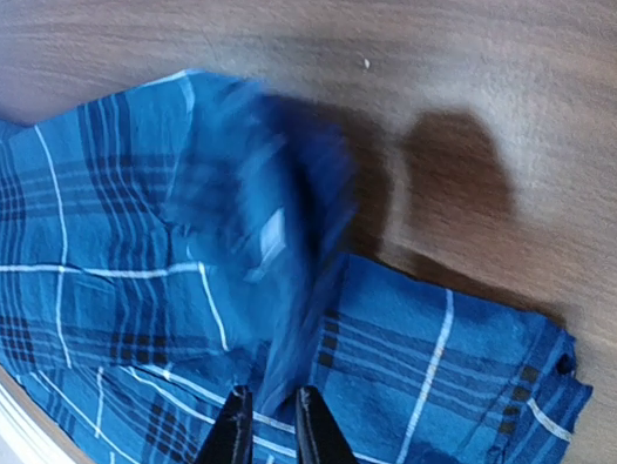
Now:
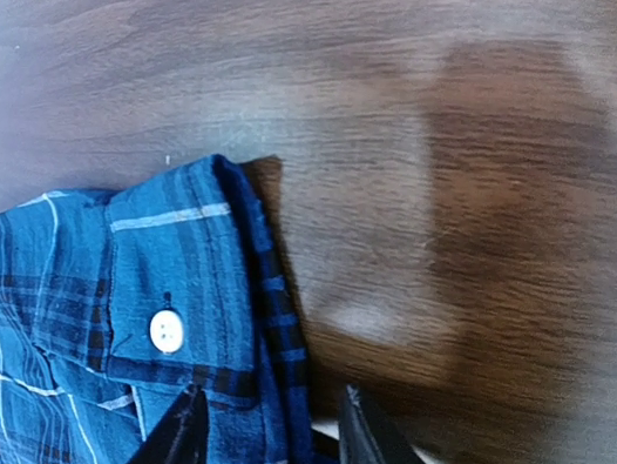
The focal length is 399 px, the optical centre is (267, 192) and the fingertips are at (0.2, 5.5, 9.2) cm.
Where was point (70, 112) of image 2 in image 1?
[248, 13]
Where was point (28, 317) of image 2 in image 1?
[155, 195]
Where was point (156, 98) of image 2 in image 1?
[361, 18]
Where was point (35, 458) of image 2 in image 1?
[107, 350]
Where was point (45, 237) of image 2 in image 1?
[175, 117]
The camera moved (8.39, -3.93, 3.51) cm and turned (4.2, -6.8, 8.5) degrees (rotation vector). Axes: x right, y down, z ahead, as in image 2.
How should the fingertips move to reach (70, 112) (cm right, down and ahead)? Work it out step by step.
In image 1: (248, 13)
Lens distortion: too large to triangulate
Estimated depth: about 15.3 cm
Right of the camera: about -8.4 cm
Down from the camera: about -3.4 cm
Offset = (right, down, depth) - fingertips = (-8.4, -3.4, 15.3) - (0.2, 5.5, 9.2) = (-8.6, -8.9, 6.1) cm
Would closing now pinch that exact spot? no
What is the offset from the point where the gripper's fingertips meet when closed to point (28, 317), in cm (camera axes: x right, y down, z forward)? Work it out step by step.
In image 1: (155, 195)
Lens distortion: too large to triangulate
Estimated depth: about 16.2 cm
Right of the camera: about -11.5 cm
Down from the camera: about 6.0 cm
Offset = (right, down, depth) - fingertips = (-11.5, 6.0, 16.2) - (0.2, 5.5, 9.2) = (-11.7, 0.5, 7.0) cm
Would closing now pinch that exact spot? no
